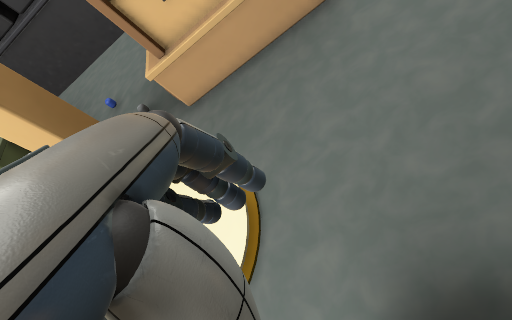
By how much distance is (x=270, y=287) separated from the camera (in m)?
0.555

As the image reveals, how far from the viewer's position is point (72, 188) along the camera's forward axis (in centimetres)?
7.3

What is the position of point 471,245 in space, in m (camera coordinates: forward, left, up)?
(0.418, -0.242, -0.096)

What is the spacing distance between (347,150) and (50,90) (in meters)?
2.461

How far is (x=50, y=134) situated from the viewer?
78.5 centimetres

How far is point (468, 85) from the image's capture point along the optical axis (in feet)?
1.668

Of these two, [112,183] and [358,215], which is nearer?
[112,183]

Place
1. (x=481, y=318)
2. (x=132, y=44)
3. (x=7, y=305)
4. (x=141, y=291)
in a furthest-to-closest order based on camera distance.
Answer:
(x=132, y=44), (x=481, y=318), (x=141, y=291), (x=7, y=305)

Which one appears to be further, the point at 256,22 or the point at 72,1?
the point at 72,1

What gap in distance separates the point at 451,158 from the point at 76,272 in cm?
50.0

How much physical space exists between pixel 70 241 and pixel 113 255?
1.0cm

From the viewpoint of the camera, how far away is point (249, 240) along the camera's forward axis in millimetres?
614

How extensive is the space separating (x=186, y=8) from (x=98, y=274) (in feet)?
2.645

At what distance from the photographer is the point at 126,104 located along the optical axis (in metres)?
1.215

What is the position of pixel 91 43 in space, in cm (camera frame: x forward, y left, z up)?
(228.4, 101.0, 71.5)

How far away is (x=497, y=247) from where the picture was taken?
1.317 feet

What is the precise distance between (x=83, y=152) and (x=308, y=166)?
54.7 centimetres

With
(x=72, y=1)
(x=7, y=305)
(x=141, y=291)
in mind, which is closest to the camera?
(x=7, y=305)

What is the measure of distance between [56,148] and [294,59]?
0.728 m

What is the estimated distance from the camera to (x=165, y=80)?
875 millimetres

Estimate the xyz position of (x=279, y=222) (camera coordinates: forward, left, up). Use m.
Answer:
(0.601, -0.038, -0.101)

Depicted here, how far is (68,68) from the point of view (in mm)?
2380

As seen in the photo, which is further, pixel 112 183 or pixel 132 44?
pixel 132 44
